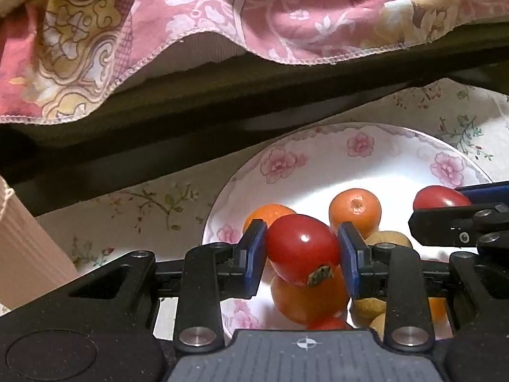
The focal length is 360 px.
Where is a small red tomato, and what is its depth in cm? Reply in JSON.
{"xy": [302, 250], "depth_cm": 13.2}
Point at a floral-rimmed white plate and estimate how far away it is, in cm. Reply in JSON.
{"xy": [311, 165], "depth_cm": 24.6}
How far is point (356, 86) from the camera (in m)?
0.251
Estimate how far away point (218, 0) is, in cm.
18.2
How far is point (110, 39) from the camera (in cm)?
18.4
